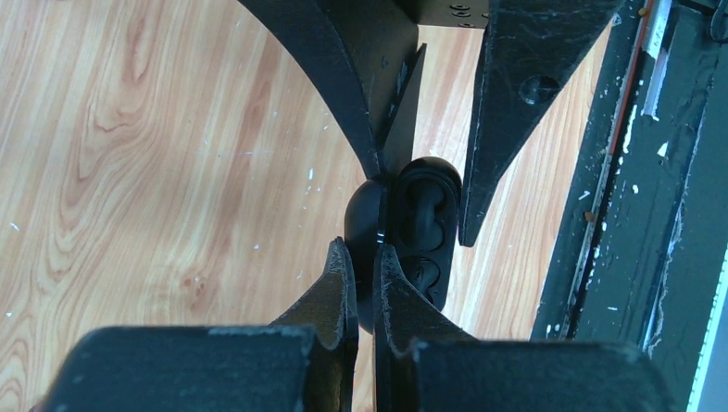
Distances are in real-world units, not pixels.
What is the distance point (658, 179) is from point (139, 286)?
436 mm

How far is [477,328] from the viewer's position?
0.33 meters

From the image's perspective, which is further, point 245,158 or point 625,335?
point 625,335

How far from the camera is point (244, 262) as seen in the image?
0.31 meters

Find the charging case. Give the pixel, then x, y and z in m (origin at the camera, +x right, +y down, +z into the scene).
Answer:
(424, 222), at (0.021, 0.006, 0.138)

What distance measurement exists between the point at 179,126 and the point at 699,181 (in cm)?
43.8

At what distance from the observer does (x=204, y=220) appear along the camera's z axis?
307 mm

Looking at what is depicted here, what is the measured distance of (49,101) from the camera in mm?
296

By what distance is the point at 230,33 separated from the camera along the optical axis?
30.8cm

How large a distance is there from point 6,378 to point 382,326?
0.36m

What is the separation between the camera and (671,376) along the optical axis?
34.0 cm

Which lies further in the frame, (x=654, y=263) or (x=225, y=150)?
(x=654, y=263)

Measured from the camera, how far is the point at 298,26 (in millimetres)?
90

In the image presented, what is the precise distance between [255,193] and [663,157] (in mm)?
349

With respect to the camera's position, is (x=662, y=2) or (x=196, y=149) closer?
(x=196, y=149)

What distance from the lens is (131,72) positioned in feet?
0.99

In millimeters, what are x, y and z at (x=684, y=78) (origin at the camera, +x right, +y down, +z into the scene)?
(281, -112, 343)

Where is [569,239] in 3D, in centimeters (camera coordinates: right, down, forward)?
(17.7, 2.9, 34.1)
